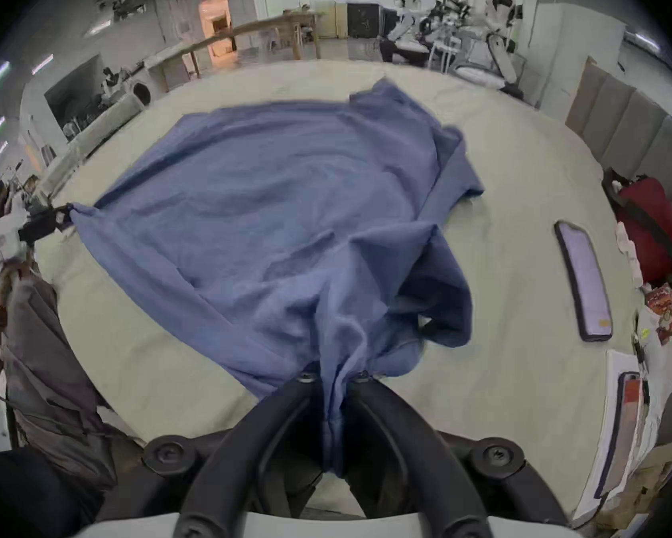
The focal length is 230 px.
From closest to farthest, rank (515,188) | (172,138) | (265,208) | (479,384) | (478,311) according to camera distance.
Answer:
(479,384), (478,311), (265,208), (515,188), (172,138)

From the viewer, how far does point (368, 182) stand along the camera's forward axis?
0.670ft

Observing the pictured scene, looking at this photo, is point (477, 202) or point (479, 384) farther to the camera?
point (477, 202)

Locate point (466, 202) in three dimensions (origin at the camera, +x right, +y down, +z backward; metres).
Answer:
(0.149, -0.075, -0.223)

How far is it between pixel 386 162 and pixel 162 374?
0.995 ft

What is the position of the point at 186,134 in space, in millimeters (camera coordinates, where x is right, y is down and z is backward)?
(-279, -252, -314)

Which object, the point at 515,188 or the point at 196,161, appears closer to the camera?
the point at 515,188

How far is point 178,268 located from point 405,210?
0.210 metres

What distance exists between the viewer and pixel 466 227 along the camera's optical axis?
0.206m

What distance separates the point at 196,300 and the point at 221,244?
5.6 cm

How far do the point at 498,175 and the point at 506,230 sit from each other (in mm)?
111

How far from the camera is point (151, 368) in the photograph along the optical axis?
149 millimetres

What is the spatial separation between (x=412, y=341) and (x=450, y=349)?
3.8 centimetres

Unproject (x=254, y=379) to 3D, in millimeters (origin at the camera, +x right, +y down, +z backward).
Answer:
(-54, 74, -133)

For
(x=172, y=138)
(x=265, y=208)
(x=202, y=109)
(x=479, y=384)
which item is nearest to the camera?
(x=479, y=384)

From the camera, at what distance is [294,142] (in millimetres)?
247

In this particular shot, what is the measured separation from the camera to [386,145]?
0.238 metres

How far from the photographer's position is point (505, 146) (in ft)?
0.966

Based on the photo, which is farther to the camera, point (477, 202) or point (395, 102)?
point (395, 102)

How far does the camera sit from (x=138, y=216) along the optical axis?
0.208 metres

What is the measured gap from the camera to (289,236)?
0.185 metres

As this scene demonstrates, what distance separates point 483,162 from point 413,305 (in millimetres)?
272

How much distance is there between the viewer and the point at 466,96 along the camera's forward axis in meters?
0.436
